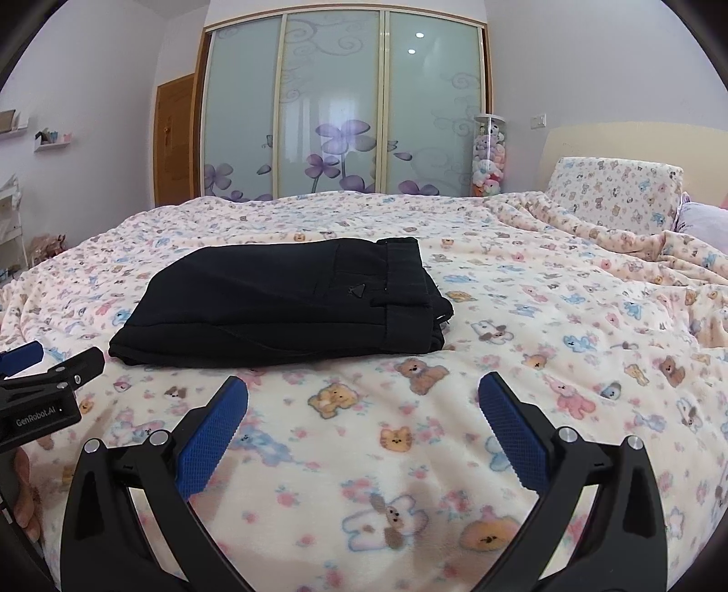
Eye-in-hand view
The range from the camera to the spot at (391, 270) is 315 mm.
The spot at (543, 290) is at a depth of 356 mm.
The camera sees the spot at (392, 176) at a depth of 2063 mm.
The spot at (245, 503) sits 102 mm from the camera.
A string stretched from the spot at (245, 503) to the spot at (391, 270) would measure 266 mm.
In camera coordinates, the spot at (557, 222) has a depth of 745 mm.
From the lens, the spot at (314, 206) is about 1097 mm away.
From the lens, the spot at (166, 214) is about 824 mm away.
